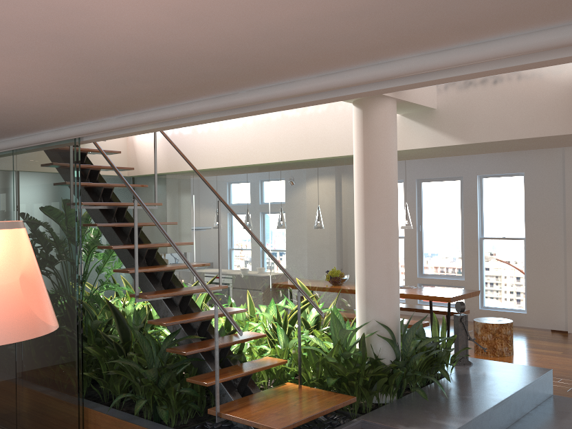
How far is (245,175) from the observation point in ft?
21.8

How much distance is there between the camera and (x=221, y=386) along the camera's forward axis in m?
4.04

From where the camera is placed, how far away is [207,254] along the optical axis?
7.04 m

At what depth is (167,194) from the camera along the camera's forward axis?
7.50 m

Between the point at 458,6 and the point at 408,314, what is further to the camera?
the point at 408,314

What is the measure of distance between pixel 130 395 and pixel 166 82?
2235 mm

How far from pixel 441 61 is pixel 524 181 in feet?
24.6

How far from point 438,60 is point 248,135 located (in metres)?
4.15

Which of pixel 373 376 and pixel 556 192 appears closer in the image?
pixel 373 376

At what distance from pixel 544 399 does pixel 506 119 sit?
2341 mm

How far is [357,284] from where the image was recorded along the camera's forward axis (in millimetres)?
4559

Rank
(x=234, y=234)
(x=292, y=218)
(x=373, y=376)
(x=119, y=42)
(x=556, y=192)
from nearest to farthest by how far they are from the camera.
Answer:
(x=119, y=42) < (x=373, y=376) < (x=292, y=218) < (x=234, y=234) < (x=556, y=192)

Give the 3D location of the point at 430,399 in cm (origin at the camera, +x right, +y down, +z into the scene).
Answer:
(105, 134, 442)

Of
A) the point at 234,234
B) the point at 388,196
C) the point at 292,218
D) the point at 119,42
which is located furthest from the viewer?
the point at 234,234

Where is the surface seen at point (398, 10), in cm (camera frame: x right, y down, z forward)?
(35, -64, 191)

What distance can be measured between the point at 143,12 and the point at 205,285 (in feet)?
6.98

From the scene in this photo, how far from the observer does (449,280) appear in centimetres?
1001

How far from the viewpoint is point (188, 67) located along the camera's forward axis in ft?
8.49

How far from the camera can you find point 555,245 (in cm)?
894

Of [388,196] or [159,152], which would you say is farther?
[159,152]

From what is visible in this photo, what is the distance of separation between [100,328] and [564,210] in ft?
22.2

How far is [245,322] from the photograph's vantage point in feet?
17.7

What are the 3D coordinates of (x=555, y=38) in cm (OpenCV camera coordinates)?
(92, -60, 208)
